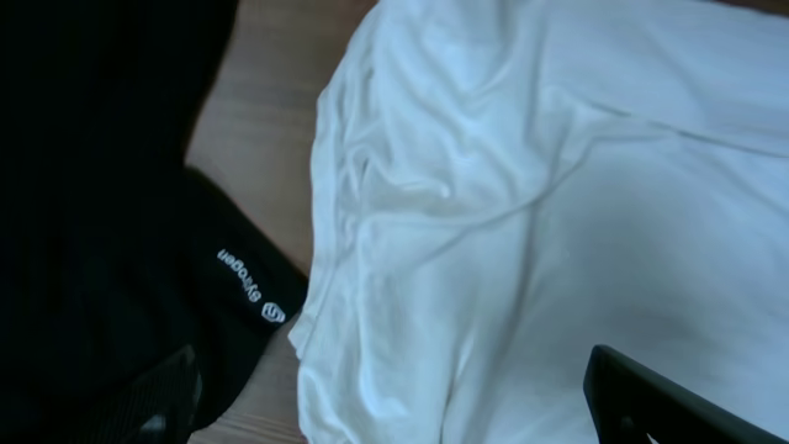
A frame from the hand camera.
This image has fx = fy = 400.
Measured from the camera, the dark cloth located at [121, 287] is 297 mm away.
Relative to the jaws, the side-to-side position of the dark cloth located at [121, 287] is 205 mm left.
